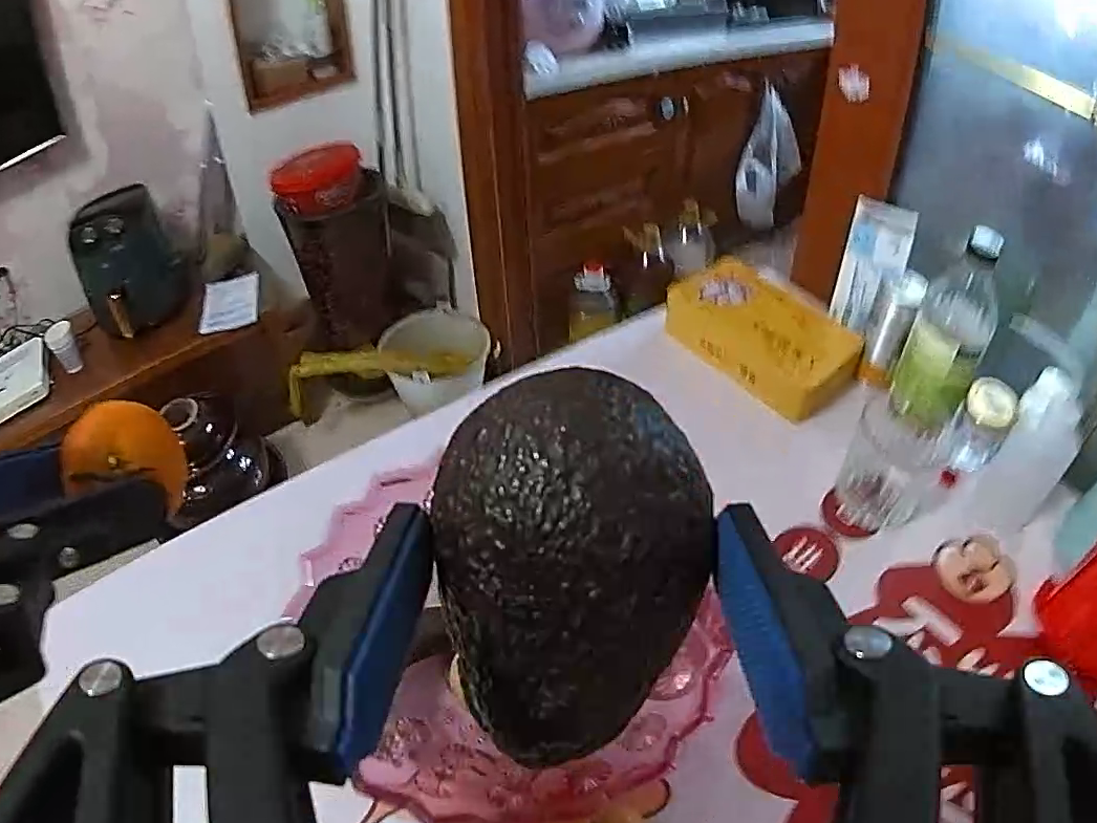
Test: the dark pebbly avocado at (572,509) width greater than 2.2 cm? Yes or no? Yes
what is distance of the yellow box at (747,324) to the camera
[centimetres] 59.5 cm
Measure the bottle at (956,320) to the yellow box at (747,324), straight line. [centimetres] 20.0 cm
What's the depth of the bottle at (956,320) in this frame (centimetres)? 47.1 cm
